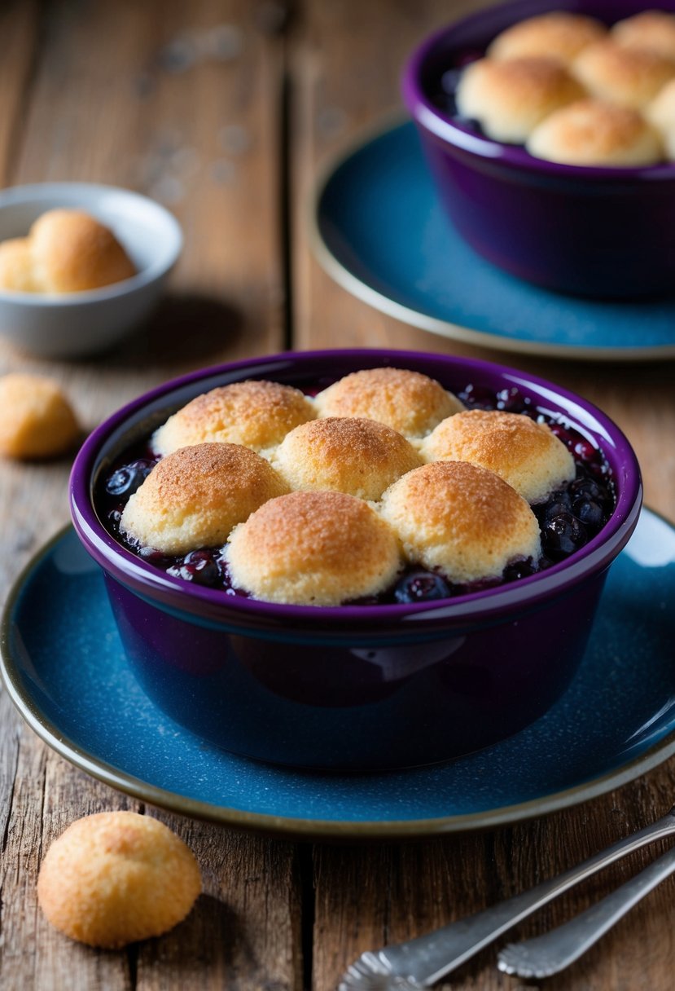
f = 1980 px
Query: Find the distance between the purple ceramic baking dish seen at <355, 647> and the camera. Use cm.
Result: 47.1 centimetres
